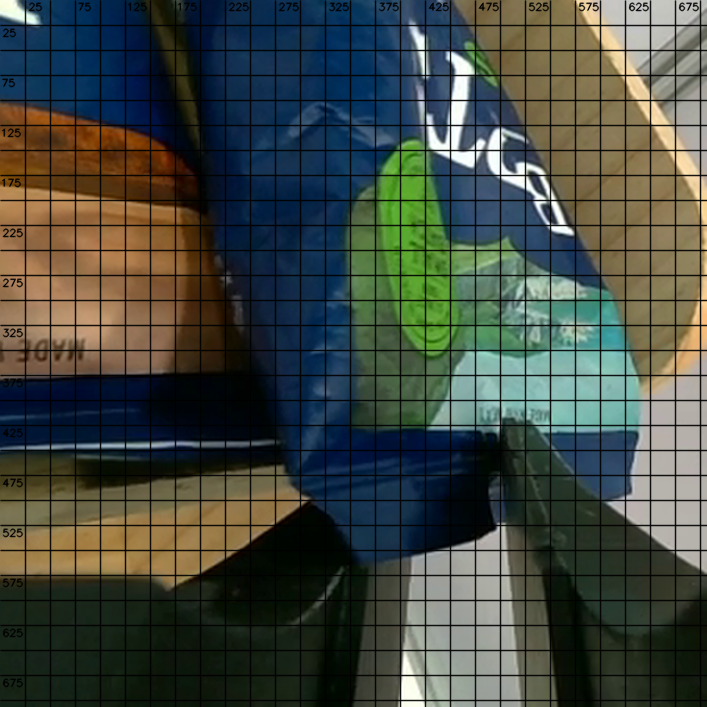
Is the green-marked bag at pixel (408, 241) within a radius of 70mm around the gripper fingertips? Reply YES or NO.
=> YES
